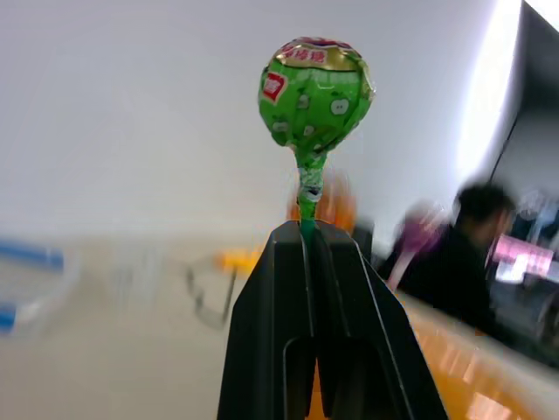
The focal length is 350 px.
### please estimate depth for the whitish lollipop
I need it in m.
I don't see a whitish lollipop.

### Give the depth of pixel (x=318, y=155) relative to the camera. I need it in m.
Pixel (x=318, y=155) has a depth from the camera of 0.100 m.

